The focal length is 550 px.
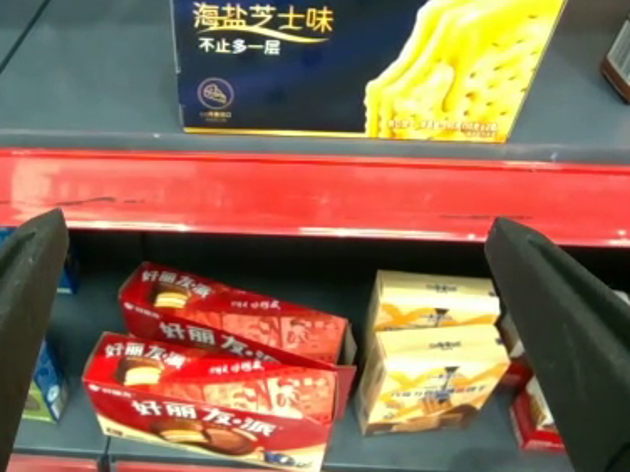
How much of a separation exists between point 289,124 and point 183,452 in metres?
0.42

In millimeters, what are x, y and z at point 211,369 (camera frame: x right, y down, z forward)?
(-100, 129, 518)

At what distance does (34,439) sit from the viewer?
55.2 cm

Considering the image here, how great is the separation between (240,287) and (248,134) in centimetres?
43.9

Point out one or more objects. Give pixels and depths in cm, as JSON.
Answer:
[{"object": "navy cracker box", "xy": [381, 30], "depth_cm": 23.8}]

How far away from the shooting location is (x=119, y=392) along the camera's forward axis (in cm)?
50.3

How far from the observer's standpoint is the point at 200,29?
0.23m

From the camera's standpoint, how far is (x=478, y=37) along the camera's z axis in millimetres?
243

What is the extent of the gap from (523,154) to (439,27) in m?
0.08

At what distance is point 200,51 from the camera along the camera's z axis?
0.782 ft

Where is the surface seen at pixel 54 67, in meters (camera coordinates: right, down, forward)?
(-0.155, -0.101, 0.309)

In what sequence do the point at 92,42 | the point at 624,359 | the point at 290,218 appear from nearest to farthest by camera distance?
the point at 624,359 < the point at 290,218 < the point at 92,42

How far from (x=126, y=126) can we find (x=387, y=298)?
34.3cm

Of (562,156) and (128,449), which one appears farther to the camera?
(128,449)

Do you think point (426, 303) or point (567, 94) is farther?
point (426, 303)

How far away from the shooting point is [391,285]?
55.2 cm

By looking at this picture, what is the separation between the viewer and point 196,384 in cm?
50.8

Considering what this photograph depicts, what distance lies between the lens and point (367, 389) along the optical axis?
1.866ft
